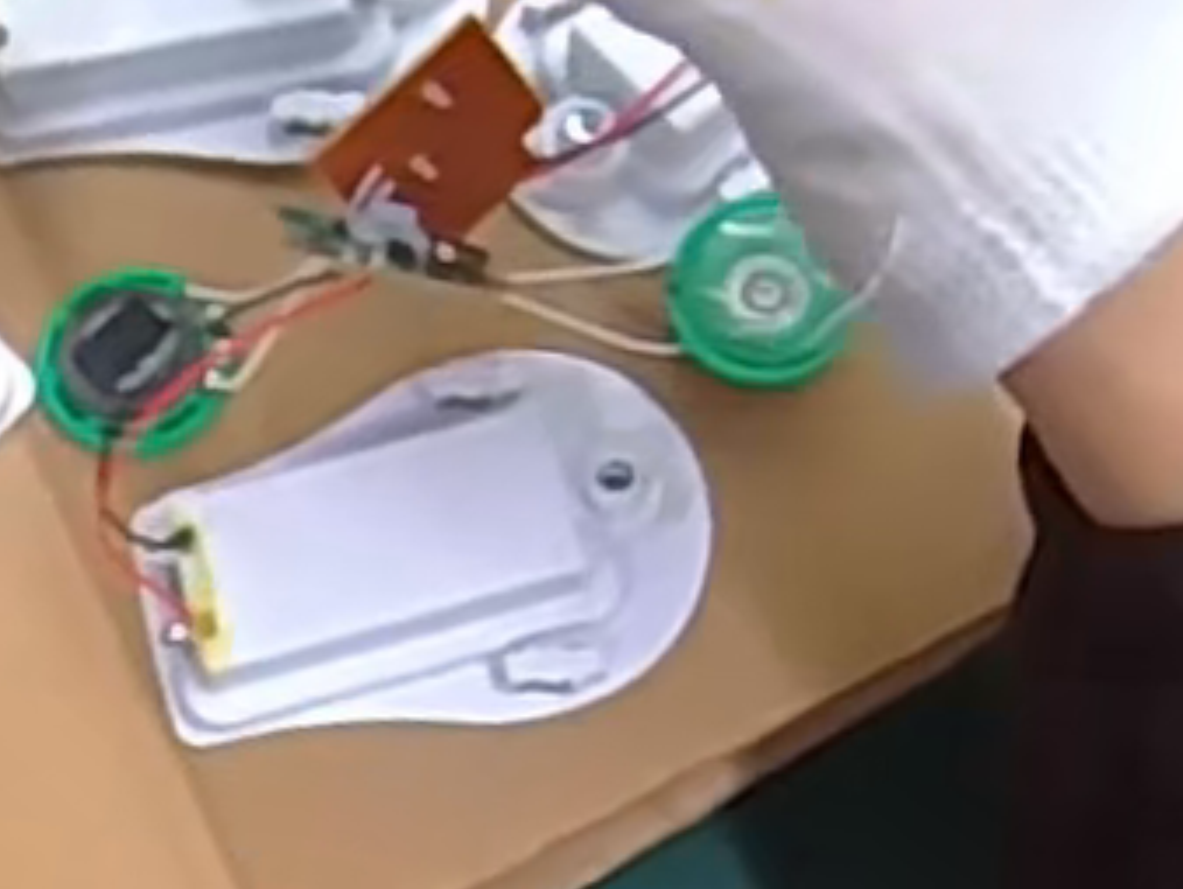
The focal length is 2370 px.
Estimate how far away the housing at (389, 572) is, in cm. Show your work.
Edges: (145, 604), (715, 521)
Physical size ≈ 8.1 cm
Size in the image = sqrt((715 - 145)^2 + (604 - 521)^2) = 576 px
Distance = focal length * physical size / size in the image = 2370 * 8.1 / 576 = 33.3 cm
